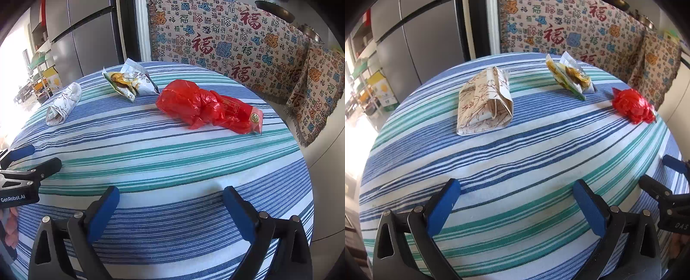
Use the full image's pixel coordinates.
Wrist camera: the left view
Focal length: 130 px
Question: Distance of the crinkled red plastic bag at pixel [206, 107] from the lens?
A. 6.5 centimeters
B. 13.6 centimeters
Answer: B. 13.6 centimeters

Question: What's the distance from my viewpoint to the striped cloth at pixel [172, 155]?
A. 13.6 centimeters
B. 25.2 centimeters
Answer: A. 13.6 centimeters

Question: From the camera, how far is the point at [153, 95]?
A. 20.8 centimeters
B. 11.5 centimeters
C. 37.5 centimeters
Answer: A. 20.8 centimeters

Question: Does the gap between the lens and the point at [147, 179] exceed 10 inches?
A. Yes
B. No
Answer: B. No

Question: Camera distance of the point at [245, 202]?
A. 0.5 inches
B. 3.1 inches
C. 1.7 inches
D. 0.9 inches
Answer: B. 3.1 inches

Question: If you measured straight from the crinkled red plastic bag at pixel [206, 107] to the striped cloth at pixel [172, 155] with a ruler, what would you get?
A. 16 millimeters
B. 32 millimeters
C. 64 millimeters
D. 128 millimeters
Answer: C. 64 millimeters

